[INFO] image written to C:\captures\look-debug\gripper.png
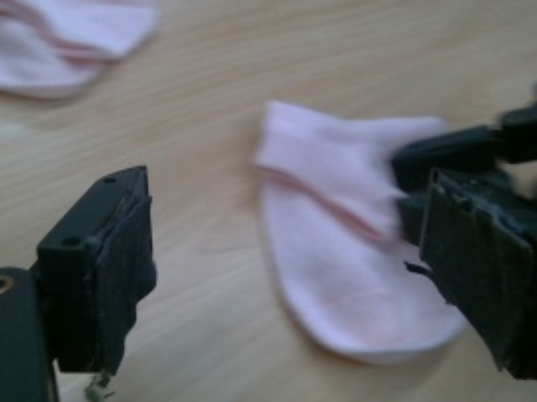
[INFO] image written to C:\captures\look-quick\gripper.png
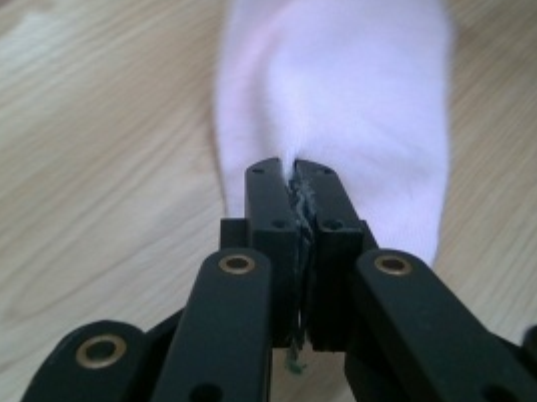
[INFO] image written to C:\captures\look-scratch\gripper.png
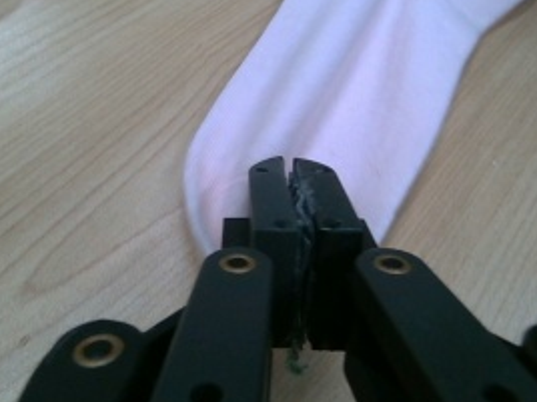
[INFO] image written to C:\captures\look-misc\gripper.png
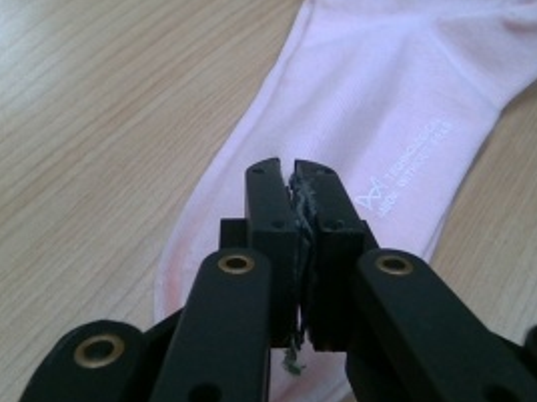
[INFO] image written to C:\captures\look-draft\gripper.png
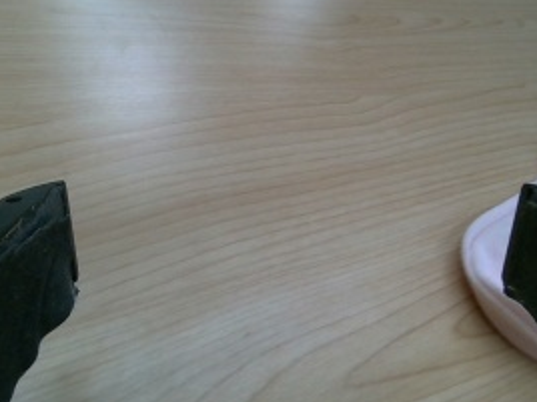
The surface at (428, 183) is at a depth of twenty-one centimetres.
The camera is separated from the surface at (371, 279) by sixteen centimetres.
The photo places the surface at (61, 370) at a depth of eleven centimetres.
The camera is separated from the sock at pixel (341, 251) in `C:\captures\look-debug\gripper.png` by seventeen centimetres.
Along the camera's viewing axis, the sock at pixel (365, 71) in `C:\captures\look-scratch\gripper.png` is fourteen centimetres out.
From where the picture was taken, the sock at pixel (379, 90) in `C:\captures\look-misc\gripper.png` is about sixteen centimetres away.
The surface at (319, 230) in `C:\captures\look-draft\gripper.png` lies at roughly seventeen centimetres from the camera.
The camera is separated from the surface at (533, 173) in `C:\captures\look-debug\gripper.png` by twenty-five centimetres.
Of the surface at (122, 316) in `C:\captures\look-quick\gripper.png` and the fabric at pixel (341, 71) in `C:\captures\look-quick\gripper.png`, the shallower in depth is the surface at (122, 316) in `C:\captures\look-quick\gripper.png`.
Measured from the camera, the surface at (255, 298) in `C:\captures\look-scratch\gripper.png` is six centimetres away.
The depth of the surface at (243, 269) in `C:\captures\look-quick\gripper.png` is seven centimetres.
